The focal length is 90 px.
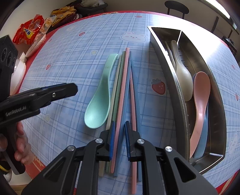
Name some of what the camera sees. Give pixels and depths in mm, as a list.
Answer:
- steel tray [180, 96]: 94 mm
- green spoon [100, 96]: 140 mm
- counter [60, 63]: 211 mm

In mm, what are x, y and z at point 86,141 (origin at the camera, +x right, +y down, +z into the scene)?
(-55, 69, 134)

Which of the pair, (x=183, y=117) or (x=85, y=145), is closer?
(x=183, y=117)

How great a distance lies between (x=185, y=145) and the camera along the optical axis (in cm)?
7.5

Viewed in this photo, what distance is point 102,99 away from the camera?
0.454 feet

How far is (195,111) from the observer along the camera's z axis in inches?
4.67

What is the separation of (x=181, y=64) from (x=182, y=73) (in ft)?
0.102

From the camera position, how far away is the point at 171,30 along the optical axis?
0.470 feet

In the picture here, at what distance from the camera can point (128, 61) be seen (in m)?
0.158

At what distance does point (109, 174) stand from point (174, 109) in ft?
0.470

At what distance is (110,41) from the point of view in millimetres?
201

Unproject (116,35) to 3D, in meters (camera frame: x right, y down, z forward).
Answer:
(-0.009, -0.177, 0.209)

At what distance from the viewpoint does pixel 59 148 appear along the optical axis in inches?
5.35

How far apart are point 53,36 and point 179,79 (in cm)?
62.2

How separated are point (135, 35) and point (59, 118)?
266 millimetres

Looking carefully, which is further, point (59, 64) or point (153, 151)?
point (59, 64)

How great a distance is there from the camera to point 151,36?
159 millimetres

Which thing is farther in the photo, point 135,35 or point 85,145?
point 135,35
